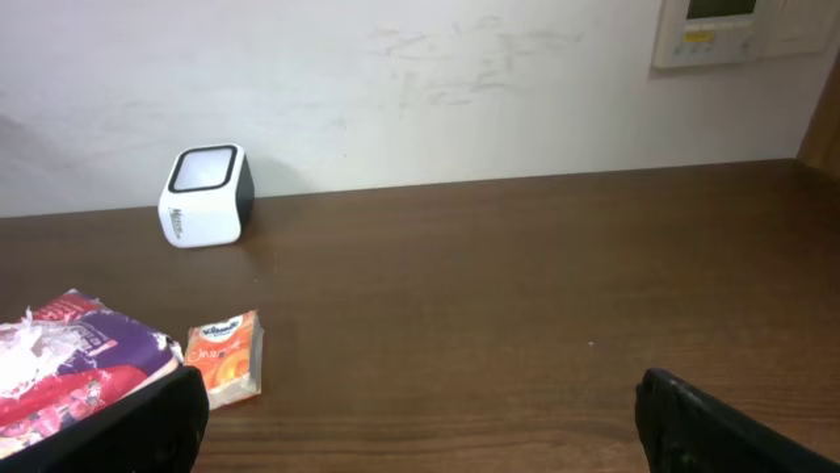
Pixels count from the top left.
### Work out how far the orange box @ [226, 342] is from the camera's viewpoint. In m, please.
0.326

### how far left or right do the fingers have to go to be in line with the orange box
In m, please. Positive means right.
-0.147

